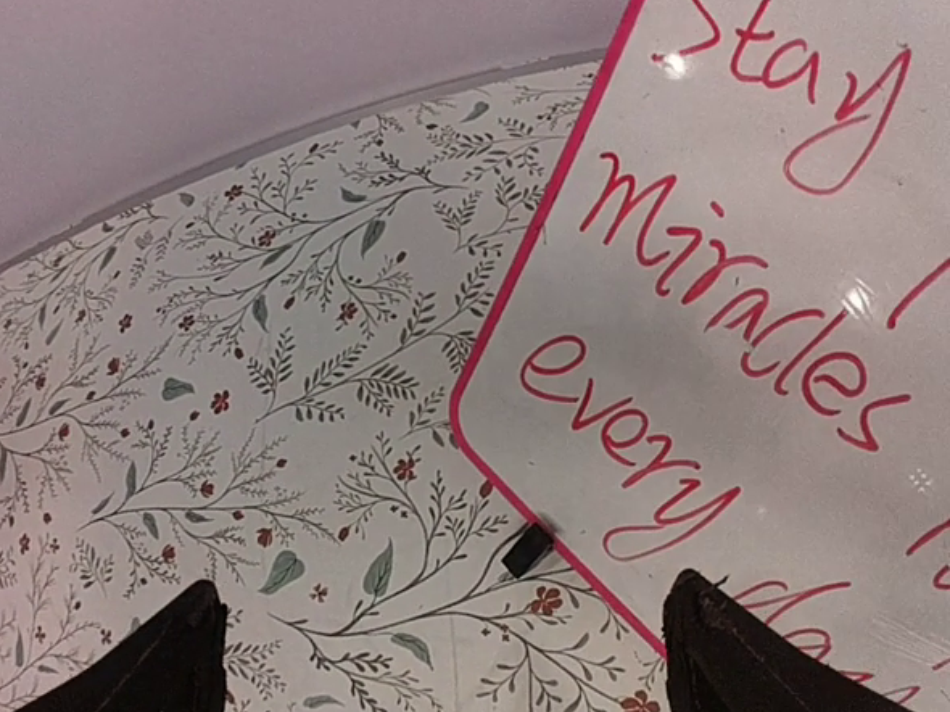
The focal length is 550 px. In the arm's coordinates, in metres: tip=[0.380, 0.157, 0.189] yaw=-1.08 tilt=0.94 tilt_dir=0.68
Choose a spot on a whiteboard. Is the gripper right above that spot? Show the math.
Whiteboard: pixel (704, 385)
Where the gripper would land: (535, 596)
Offset right in the picture ~ 0.076 m
Offset up in the picture ~ 0.068 m
Picture right, in the arm's axes = (cos(yaw), sin(yaw)) = (cos(-1.08), sin(-1.08)) = (0.471, -0.882)
Picture up, in the arm's axes = (-sin(yaw), cos(yaw)) = (0.882, 0.471)
Move = offset right * picture right + offset up * picture up = 0.076 * (0.471, -0.882) + 0.068 * (0.882, 0.471) = (0.096, -0.035) m
Target = tip + move = (0.380, 0.157) + (0.096, -0.035) = (0.476, 0.122) m
Length of the move = sqrt(0.096**2 + (-0.035)**2) = 0.102 m
Lined up (within 0.02 m)? 0.102 >= 0.02, so no
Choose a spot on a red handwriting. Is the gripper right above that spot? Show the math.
Red handwriting: pixel (680, 519)
Where the gripper would land: (535, 596)
Offset right in the picture ~ 0.066 m
Offset up in the picture ~ 0.026 m
Picture right, in the arm's axes = (cos(yaw), sin(yaw)) = (cos(-1.08), sin(-1.08)) = (0.471, -0.882)
Picture up, in the arm's axes = (-sin(yaw), cos(yaw)) = (0.882, 0.471)
Move = offset right * picture right + offset up * picture up = 0.066 * (0.471, -0.882) + 0.026 * (0.882, 0.471) = (0.054, -0.046) m
Target = tip + move = (0.380, 0.157) + (0.054, -0.046) = (0.434, 0.111) m
Length of the move = sqrt(0.054**2 + (-0.046)**2) = 0.071 m
Lined up (within 0.02 m)? 0.071 >= 0.02, so no
